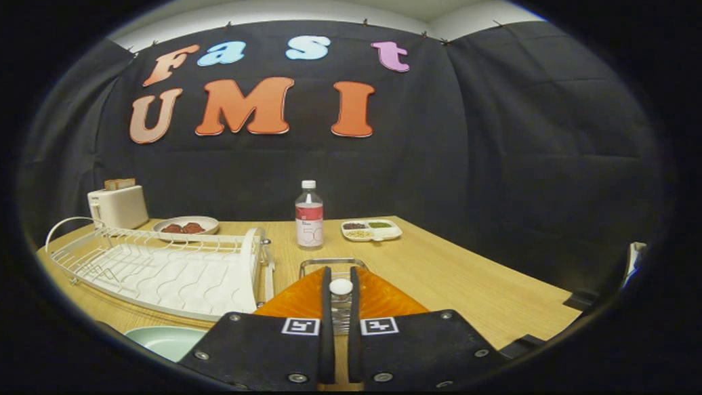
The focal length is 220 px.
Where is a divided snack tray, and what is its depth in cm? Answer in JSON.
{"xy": [371, 230], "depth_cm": 60.0}
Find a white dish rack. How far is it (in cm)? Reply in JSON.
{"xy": [165, 272], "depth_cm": 29.1}
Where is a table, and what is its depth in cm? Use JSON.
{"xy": [471, 286], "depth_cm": 28.5}
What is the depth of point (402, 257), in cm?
43.6
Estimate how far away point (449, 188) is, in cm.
84.6
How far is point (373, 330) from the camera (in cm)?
6.2
